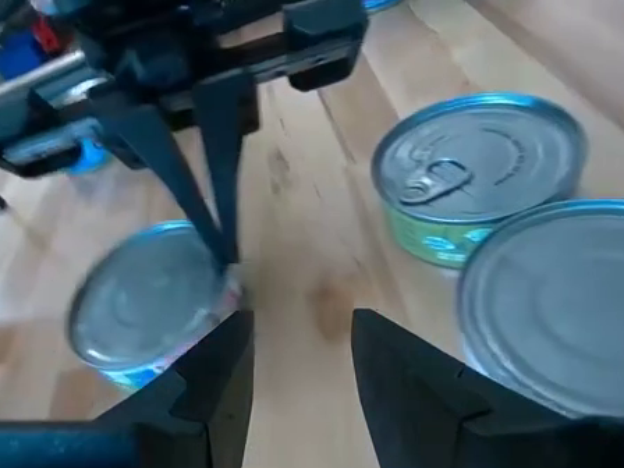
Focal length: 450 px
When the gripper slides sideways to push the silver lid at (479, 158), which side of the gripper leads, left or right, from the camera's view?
right

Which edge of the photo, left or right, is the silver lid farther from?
left

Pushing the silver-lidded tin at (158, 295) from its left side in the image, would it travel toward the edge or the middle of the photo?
the middle

